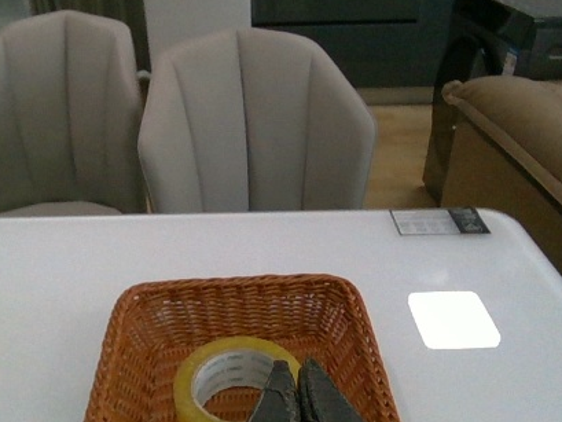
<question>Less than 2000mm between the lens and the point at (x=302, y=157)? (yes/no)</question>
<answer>Yes</answer>
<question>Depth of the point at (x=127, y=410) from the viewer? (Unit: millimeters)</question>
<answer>I'd estimate 440mm.</answer>
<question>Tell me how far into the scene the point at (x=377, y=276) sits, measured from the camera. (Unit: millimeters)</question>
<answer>About 693mm.</answer>
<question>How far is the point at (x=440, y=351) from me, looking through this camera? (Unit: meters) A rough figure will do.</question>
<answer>It's 0.58m away.</answer>
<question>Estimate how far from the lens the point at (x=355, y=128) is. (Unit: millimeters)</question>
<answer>1078mm from the camera.</answer>
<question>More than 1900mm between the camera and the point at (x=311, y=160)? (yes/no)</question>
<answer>No</answer>
